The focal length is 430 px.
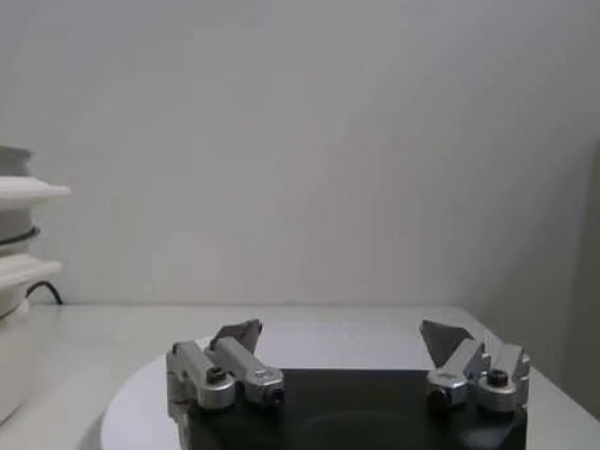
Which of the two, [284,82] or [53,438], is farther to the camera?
[284,82]

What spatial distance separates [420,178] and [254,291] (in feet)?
1.041

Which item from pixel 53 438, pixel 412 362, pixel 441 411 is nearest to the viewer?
pixel 441 411

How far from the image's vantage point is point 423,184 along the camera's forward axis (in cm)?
66.3

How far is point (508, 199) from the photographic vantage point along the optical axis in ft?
2.199

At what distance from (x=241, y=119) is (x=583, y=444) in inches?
21.99

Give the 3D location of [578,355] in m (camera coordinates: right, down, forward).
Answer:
(0.489, 0.229, 0.712)

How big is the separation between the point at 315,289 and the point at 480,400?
1.779 ft

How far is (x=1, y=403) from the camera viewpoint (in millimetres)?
343

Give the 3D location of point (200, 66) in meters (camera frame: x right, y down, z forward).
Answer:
(-0.146, -0.233, 0.635)

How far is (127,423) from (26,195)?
0.590 ft

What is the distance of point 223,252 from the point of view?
670 millimetres

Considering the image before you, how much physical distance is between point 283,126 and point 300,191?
10.1 centimetres

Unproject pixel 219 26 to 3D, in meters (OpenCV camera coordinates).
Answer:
(-0.117, -0.289, 0.627)

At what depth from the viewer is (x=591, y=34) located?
638 millimetres

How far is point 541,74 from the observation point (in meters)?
0.644

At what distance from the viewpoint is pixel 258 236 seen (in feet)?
2.191

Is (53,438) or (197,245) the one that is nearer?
(53,438)

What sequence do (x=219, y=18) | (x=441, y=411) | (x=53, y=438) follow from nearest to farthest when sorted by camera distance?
(x=441, y=411) → (x=53, y=438) → (x=219, y=18)

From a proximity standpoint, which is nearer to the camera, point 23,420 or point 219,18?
point 23,420

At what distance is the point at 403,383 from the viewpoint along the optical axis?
6.11 inches

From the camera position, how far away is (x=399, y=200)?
0.665m

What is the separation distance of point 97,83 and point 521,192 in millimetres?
675
